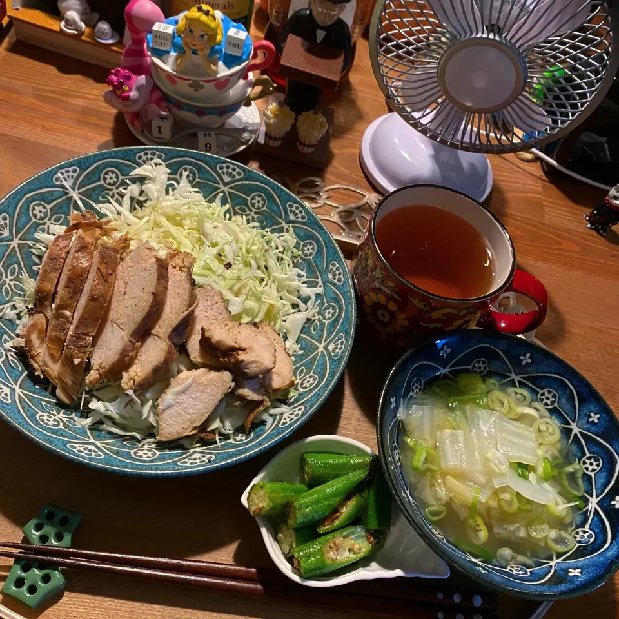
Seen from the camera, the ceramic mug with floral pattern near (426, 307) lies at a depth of 0.43 m.
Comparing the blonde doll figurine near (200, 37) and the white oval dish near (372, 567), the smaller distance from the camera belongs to the white oval dish.
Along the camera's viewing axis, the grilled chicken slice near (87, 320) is 0.42 m out.
